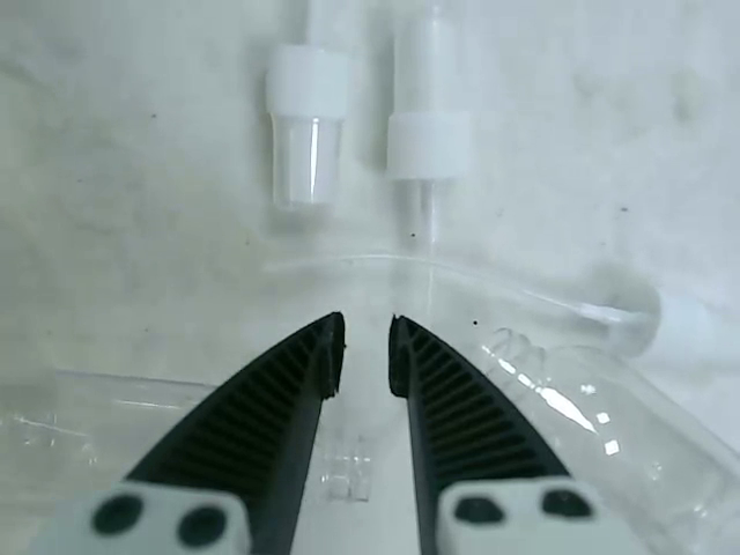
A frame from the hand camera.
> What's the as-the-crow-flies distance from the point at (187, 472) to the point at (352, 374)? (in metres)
They're about 0.089 m apart.
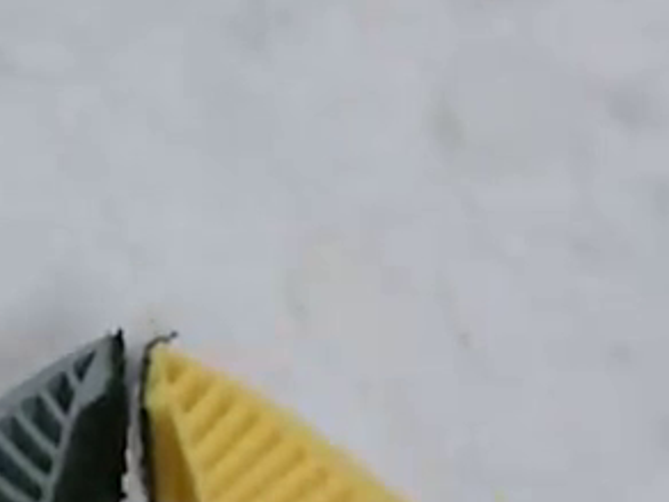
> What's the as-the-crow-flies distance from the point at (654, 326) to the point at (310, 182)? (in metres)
They're about 0.047 m apart.
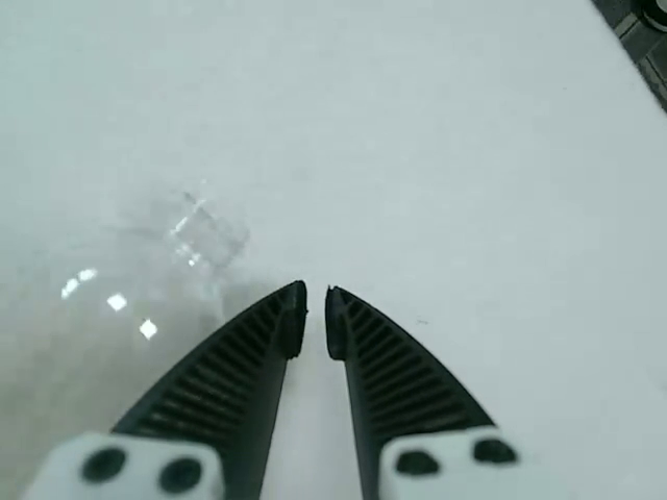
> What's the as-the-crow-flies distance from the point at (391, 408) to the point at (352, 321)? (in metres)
They're about 0.031 m apart.
